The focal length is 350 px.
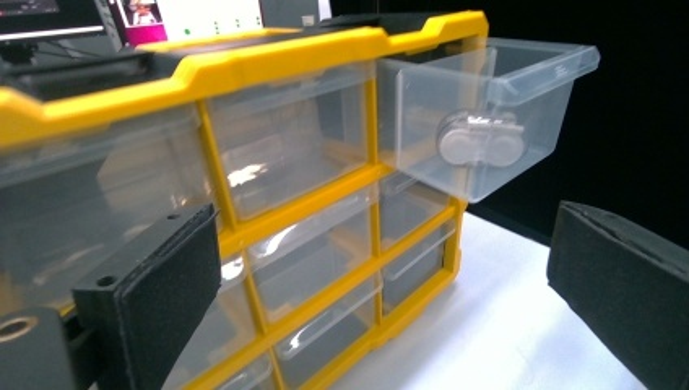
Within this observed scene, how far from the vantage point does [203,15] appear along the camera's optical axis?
4.854ft

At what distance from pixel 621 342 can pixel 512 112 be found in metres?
0.166

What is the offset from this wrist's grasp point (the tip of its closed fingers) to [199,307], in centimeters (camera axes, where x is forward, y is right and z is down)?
(-2.9, -4.5, 2.0)

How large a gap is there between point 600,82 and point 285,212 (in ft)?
3.697

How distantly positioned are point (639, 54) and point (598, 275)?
1.154 metres

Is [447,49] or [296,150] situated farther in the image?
[447,49]

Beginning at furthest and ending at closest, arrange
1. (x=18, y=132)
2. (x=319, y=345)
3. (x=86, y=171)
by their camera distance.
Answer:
(x=319, y=345), (x=86, y=171), (x=18, y=132)

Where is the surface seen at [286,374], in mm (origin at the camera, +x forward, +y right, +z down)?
(301, -50, 154)

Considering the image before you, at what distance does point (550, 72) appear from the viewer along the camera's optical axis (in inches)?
8.13

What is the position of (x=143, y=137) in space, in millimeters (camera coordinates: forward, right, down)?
(162, -93, -27)

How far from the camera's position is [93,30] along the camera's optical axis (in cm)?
132.0

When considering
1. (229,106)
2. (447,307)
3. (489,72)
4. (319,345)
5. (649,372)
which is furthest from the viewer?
(447,307)

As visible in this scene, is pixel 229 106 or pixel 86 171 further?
pixel 229 106

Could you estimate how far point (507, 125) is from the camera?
215mm

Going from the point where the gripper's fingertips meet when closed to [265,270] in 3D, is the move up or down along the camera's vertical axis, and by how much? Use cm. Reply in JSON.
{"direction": "down", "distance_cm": 4.5}

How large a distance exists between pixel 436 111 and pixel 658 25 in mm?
1020

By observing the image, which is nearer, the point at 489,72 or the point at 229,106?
the point at 229,106

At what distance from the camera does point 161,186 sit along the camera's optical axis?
0.183 meters

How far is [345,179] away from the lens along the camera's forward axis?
0.264 metres

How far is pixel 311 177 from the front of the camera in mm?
246

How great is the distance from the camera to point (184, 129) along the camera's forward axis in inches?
6.86

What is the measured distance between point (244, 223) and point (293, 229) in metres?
0.034

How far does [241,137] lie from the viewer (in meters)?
0.201

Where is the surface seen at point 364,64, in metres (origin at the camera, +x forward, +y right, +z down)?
(0.235, 0.013, -0.088)

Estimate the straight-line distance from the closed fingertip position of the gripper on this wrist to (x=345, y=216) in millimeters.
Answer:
154

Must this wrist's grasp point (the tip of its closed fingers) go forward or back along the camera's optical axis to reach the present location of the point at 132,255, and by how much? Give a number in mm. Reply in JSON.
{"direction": "back", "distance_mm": 46}

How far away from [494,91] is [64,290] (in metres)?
0.239
